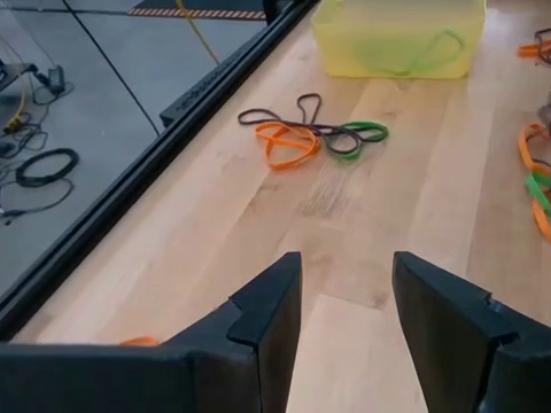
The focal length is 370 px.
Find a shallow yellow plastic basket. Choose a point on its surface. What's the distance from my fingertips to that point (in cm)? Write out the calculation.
Where the fingertips would meet: at (348, 275), depth: about 11.0 cm
Shallow yellow plastic basket: at (404, 39), depth: about 39.5 cm
Ahead = object depth - fingertip depth = 39.5 - 11.0 = 28.5 cm
Right of the fingertips: about 8.6 cm
Down from the fingertips: about -20.1 cm
Total distance = sqrt(ahead^2 + right^2 + down^2) = sqrt(28.5^2 + 8.6^2 + (-20.1)^2) = 35.9 cm
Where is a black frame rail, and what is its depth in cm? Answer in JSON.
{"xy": [14, 309], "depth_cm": 27.7}
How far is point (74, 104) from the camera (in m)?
2.281
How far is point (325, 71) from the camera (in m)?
0.453
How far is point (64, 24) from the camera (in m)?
3.177
